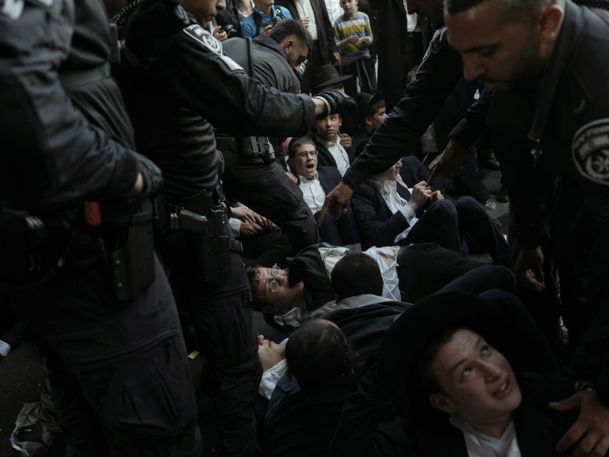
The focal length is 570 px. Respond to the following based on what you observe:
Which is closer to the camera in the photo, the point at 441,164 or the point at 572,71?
the point at 572,71

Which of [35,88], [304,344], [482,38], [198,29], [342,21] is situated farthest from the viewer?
[342,21]

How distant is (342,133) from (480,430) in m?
3.95

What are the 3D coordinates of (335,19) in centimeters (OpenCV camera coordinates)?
(33, -222, 613)

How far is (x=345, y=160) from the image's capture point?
479 cm

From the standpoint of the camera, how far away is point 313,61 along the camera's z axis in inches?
233

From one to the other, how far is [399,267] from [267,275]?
0.75 m

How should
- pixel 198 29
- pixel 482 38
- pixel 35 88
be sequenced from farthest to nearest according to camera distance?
pixel 198 29 > pixel 482 38 > pixel 35 88

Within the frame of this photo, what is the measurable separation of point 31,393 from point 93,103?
2498 mm

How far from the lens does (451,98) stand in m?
5.17

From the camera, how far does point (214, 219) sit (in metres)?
2.10

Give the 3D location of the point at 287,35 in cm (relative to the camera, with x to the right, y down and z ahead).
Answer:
(-11, -128, 382)

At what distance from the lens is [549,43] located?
1.29 metres

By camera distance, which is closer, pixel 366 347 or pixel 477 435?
pixel 477 435

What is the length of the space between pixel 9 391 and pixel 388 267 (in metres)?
2.33

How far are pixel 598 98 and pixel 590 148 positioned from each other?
104 mm

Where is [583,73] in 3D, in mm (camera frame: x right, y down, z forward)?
(598, -333, 1249)

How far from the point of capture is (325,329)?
7.67ft

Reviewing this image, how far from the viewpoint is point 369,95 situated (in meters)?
5.55

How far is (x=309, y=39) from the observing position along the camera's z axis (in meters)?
3.96

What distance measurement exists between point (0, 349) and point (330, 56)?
14.1 feet

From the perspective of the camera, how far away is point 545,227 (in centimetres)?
213
